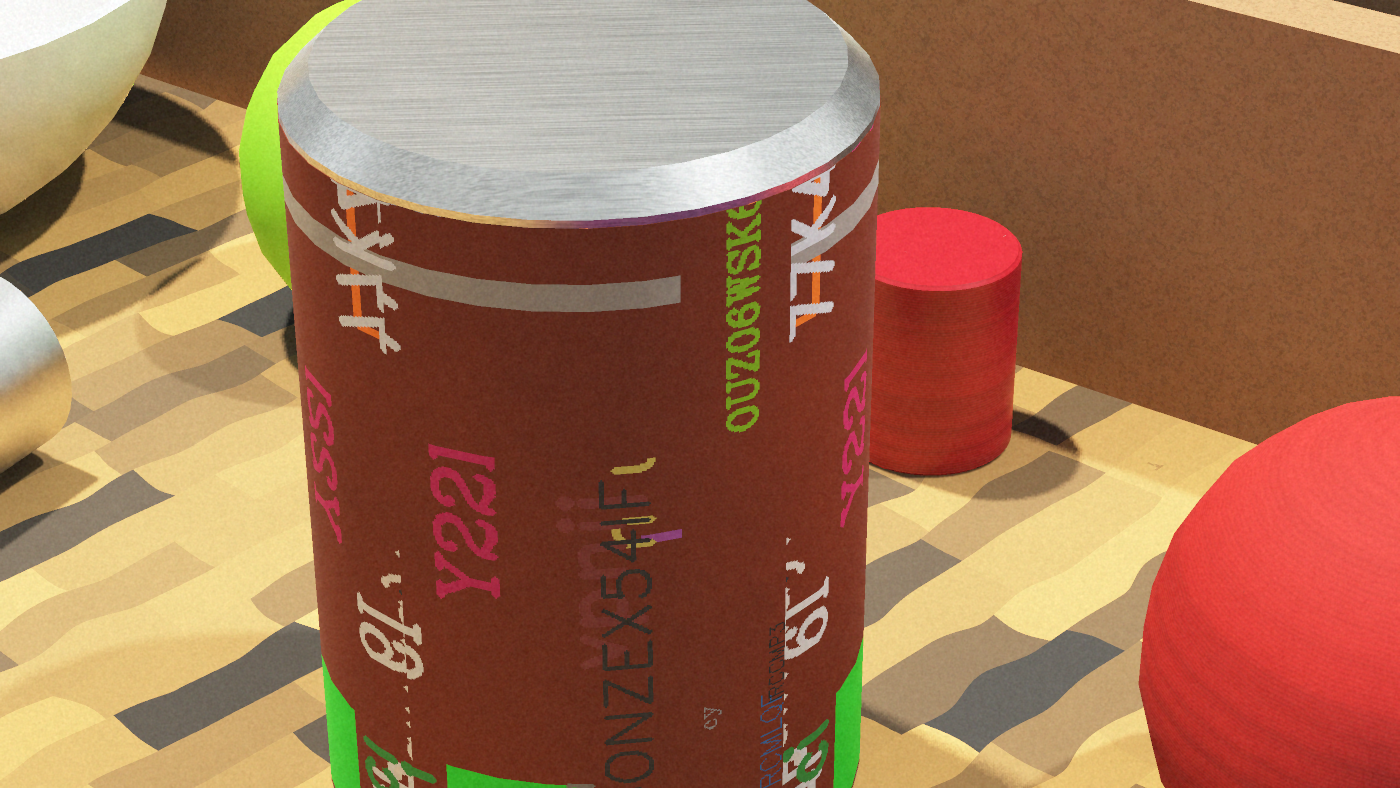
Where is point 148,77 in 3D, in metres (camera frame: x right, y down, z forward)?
(-0.116, -0.067, 0.621)

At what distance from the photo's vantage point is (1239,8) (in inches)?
18.17

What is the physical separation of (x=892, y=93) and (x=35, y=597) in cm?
16.7

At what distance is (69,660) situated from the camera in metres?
0.440

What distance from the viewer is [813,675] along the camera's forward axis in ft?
1.248

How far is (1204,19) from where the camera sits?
0.464 m

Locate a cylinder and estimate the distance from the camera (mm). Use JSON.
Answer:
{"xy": [943, 340], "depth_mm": 471}

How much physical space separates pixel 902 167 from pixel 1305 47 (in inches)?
3.25

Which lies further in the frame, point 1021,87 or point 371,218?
point 1021,87

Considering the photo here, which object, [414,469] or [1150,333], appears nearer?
[414,469]

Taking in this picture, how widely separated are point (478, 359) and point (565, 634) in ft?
0.128

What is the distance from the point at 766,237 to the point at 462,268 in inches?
1.39

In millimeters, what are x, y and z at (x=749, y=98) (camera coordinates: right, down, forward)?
(6, -35, 350)

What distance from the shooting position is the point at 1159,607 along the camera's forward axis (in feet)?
1.230

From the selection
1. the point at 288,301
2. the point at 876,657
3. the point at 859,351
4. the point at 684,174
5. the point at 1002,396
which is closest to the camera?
the point at 684,174

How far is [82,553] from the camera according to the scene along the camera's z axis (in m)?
0.465

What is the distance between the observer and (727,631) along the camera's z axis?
0.365m

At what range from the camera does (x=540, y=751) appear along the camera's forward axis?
0.369 m
